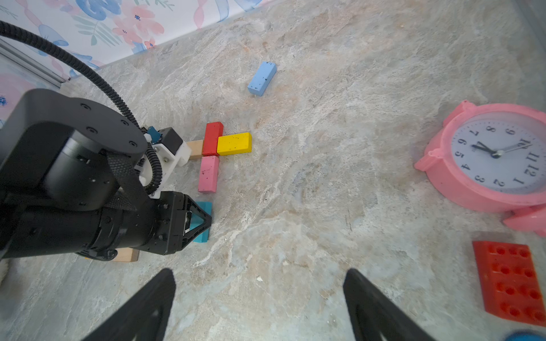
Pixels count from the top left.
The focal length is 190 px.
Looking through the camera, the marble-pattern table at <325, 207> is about 27 cm away.
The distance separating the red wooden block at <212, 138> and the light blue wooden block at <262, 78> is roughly 14 cm.
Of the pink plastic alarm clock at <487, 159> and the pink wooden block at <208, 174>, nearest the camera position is the pink plastic alarm clock.
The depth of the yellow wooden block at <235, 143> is 34 cm.
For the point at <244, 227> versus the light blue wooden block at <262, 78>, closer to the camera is the point at <244, 227>.
